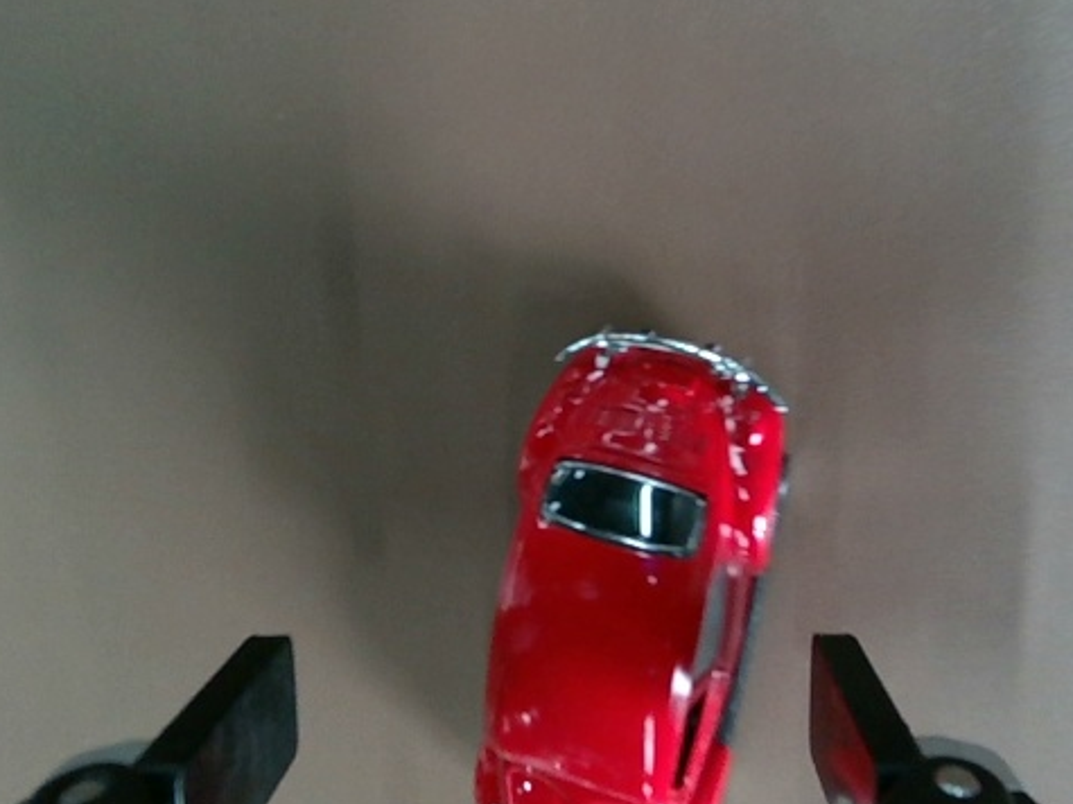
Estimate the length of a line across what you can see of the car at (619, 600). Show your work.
Physical size ≈ 4.1 cm
Edges: (503, 577), (749, 627)
Size in the image = √((749 − 503)² + (627 − 577)²) = 251 px
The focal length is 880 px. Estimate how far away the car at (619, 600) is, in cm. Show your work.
Depth = focal length × physical size ÷ size in the image = 880 × 4.1 ÷ 251 = 14.4 cm
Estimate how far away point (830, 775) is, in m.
0.136
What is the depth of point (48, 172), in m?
0.188
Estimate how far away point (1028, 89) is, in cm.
12.9
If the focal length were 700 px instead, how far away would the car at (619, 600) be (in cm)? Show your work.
Depth = focal length × physical size ÷ size in the image = 700 × 4.1 ÷ 251 = 11.4 cm
